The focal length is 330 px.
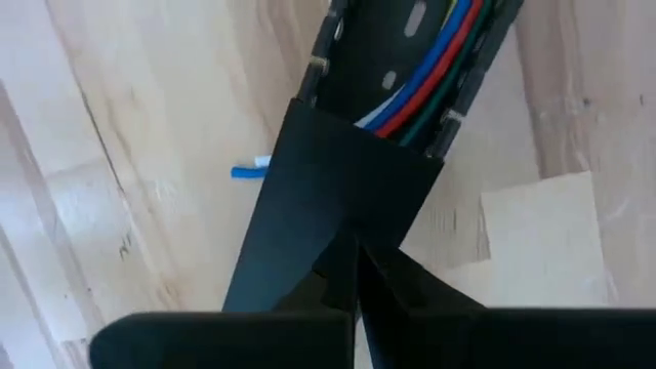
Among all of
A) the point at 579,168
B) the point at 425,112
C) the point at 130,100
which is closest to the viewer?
the point at 425,112

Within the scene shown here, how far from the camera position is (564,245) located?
14.9cm

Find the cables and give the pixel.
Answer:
(431,64)

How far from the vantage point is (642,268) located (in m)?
0.14

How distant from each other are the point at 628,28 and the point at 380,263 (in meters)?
0.15

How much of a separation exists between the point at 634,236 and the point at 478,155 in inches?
2.99

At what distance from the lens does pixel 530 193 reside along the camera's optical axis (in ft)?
0.49

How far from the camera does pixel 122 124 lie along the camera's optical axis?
17.3 centimetres

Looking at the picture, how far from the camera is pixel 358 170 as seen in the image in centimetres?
11.0

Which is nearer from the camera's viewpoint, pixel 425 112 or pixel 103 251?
pixel 425 112

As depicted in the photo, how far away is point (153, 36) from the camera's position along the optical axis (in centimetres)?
16.0

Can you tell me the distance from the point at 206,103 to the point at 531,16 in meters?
0.15

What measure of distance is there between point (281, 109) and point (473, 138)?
3.48 inches

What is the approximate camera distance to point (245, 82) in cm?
15.7

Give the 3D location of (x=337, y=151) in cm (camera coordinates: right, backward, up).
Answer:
(0.4, -11.1, 1.2)

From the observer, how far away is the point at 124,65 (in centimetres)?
16.6

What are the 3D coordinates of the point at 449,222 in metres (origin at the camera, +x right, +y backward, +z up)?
(0.058, -0.155, -0.017)

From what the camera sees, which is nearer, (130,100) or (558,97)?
(558,97)
